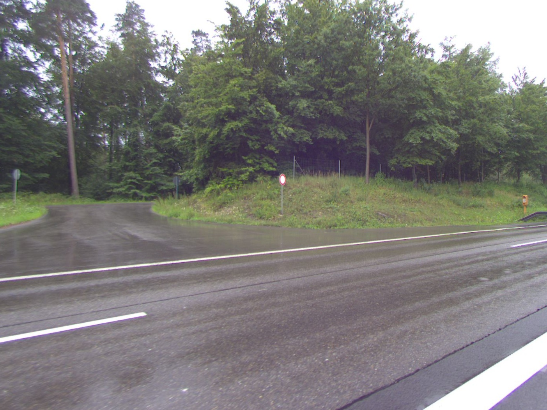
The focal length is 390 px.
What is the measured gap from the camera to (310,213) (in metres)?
21.0

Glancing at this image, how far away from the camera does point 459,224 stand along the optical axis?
23.1m

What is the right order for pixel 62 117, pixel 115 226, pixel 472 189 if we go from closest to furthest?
pixel 115 226
pixel 472 189
pixel 62 117

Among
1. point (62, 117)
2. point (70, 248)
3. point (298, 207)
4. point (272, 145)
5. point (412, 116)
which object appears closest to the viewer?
point (70, 248)

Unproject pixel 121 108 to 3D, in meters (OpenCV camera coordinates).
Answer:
(-19.65, -12.06, 51.09)

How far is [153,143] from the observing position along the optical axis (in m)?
52.8

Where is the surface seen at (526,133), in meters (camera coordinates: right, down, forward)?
(26.42, -7.15, 38.70)

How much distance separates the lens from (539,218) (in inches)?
1146

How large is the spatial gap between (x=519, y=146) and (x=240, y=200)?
3576 cm

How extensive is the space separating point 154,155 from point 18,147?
557 inches

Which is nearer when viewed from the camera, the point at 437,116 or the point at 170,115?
the point at 437,116

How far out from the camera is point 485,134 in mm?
32339

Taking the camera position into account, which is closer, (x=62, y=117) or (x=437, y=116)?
(x=437, y=116)

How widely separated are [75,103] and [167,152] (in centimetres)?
1612

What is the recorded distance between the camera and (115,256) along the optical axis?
10033mm

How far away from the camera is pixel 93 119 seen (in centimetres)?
5838

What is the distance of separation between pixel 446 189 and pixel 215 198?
20.2 m

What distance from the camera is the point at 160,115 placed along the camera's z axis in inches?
2004

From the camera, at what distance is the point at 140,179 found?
1950 inches

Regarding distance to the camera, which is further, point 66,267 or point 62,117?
point 62,117

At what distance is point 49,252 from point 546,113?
47.7 m

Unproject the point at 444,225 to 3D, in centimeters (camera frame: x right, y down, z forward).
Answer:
(963, 114, 2128)

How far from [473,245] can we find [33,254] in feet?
41.4
